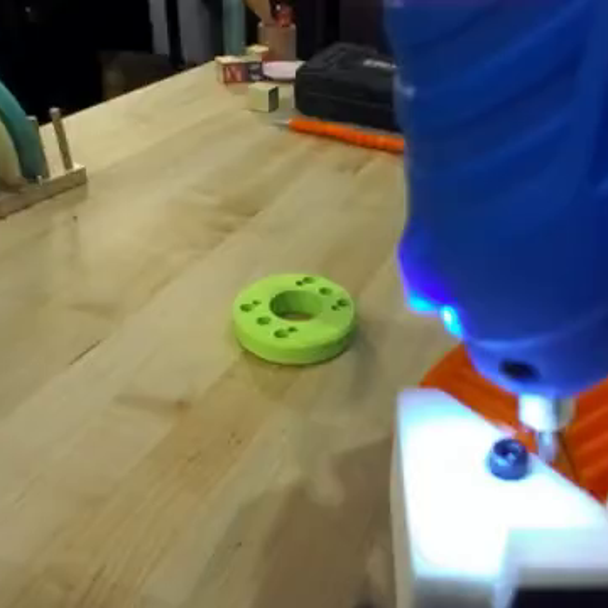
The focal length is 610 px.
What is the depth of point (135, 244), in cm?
52.4
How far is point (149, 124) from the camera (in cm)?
74.8
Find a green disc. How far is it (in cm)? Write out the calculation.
Position in the image: (296, 314)
Edge pixels: (233, 319), (355, 319)
Size in the image = 355 - 233 = 122 px
True size ≈ 8.4 cm
Distance from the camera = focal length × true size / size in the image = 610 × 8.4 / 122 = 42.0 cm
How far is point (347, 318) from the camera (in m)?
0.432
